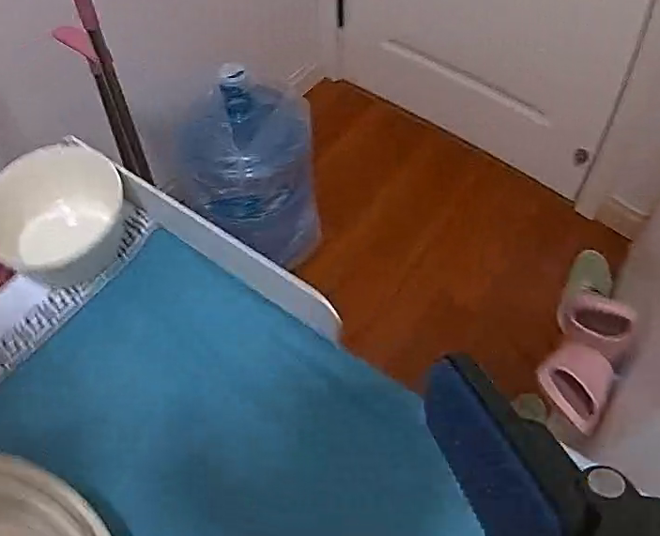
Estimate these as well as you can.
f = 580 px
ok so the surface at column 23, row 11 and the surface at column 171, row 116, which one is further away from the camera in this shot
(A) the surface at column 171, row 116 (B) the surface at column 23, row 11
A
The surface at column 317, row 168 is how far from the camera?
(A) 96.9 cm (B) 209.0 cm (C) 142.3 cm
C
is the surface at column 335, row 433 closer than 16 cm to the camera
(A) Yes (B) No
B
